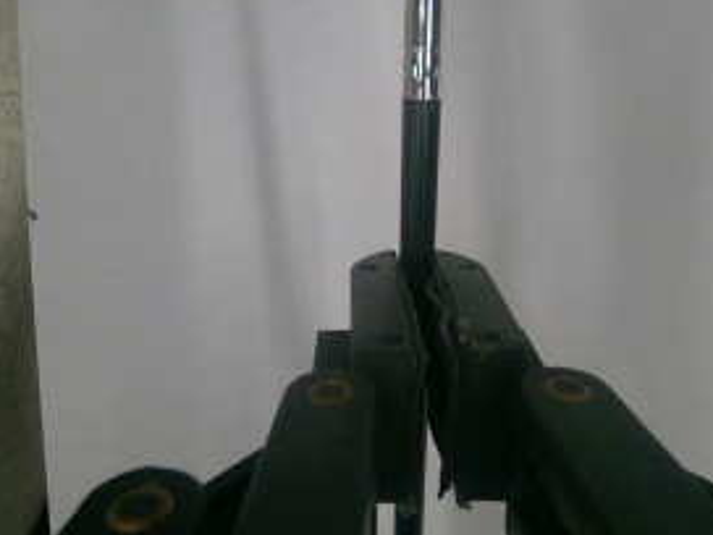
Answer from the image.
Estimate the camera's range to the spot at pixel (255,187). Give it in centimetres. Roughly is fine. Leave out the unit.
17
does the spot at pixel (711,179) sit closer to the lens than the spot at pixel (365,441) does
No.
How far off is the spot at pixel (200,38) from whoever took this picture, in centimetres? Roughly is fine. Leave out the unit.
17
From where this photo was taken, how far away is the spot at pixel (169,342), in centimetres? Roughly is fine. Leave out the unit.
17
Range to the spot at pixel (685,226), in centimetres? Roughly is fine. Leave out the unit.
16
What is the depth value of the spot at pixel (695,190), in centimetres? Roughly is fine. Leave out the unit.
16
